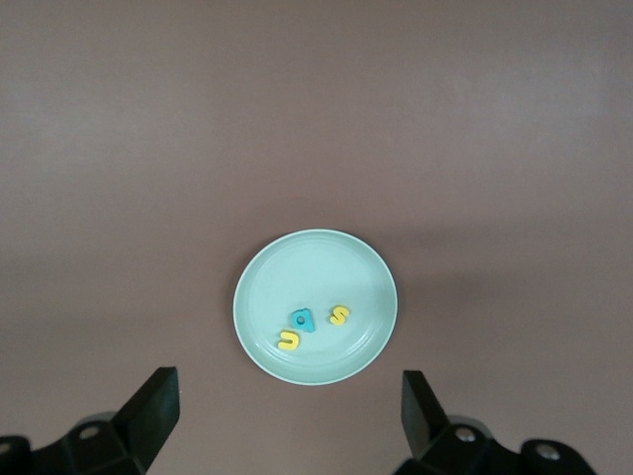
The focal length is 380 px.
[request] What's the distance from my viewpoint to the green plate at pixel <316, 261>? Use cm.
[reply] Roughly 47.2 cm.
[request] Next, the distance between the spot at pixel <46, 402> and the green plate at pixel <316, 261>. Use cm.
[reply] It's about 38.0 cm.
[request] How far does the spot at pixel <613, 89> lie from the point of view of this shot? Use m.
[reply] I'd say 0.474 m.
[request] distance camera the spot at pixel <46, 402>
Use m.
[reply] About 0.473 m from the camera.
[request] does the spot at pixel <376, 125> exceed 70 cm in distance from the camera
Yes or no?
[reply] no
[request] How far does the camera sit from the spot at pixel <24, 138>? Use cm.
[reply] Estimated at 41.7 cm.
